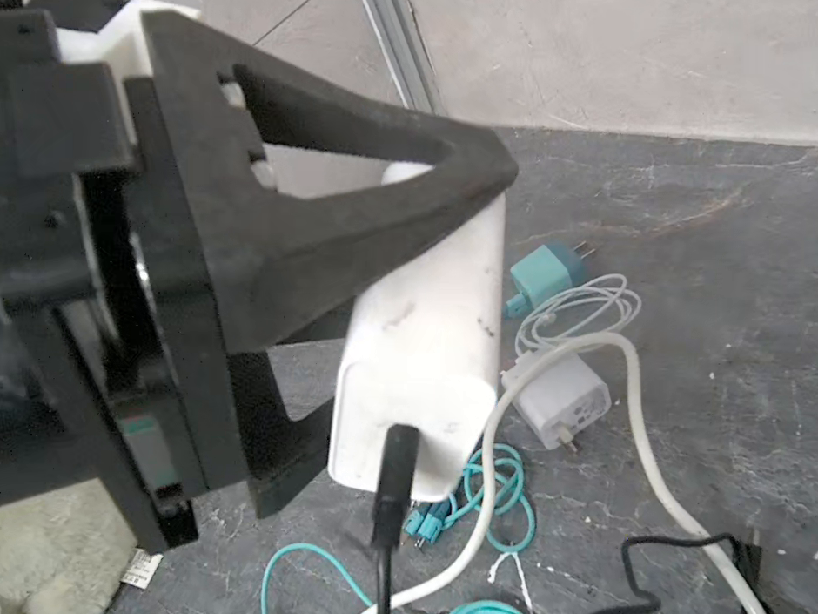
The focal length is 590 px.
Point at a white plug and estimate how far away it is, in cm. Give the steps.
Position in the image: (564, 401)
Edges: (533, 430), (595, 374)
Size in the image = sqrt((595 - 533)^2 + (430 - 374)^2) = 84 px
True size ≈ 5.1 cm
Distance from the camera = focal length * true size / size in the image = 590 * 5.1 / 84 = 35.8 cm
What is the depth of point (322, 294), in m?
0.105
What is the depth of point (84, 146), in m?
0.088
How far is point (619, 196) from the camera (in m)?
0.497
